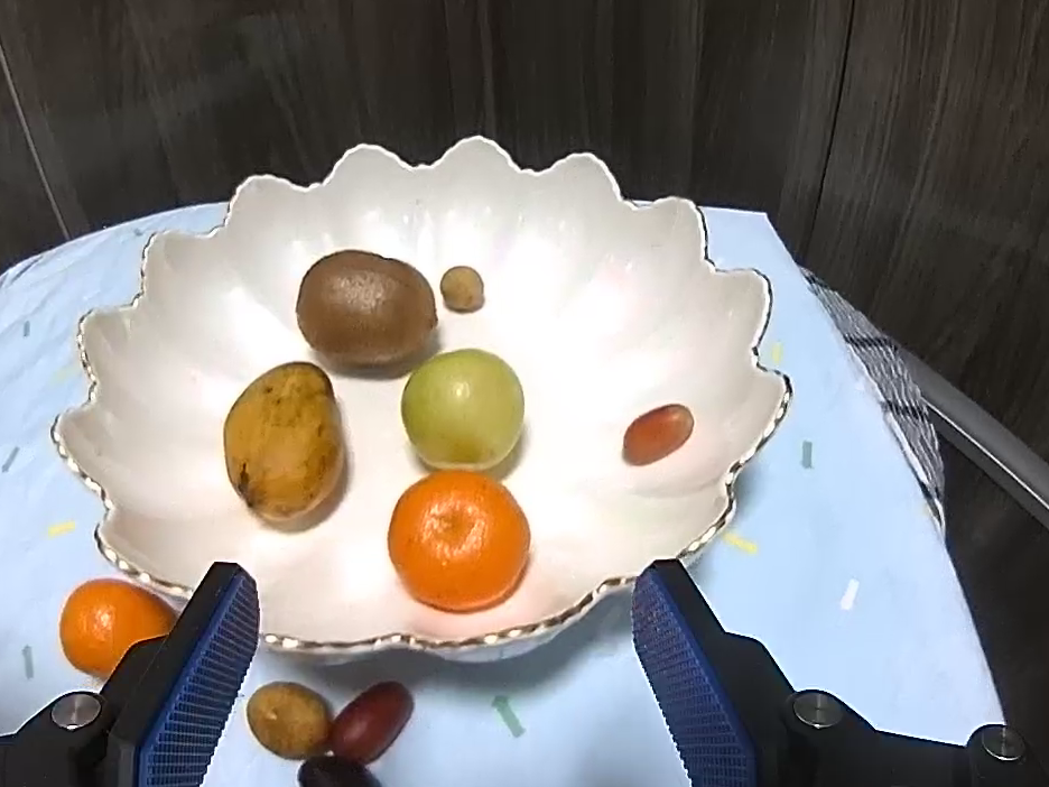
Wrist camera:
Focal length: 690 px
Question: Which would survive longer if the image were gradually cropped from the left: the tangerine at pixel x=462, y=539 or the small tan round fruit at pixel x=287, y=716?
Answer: The tangerine.

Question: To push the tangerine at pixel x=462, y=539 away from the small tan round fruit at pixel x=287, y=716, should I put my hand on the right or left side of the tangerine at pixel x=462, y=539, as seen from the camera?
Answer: Left.

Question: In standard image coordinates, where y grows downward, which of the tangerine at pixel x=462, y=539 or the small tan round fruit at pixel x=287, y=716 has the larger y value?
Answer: The small tan round fruit.

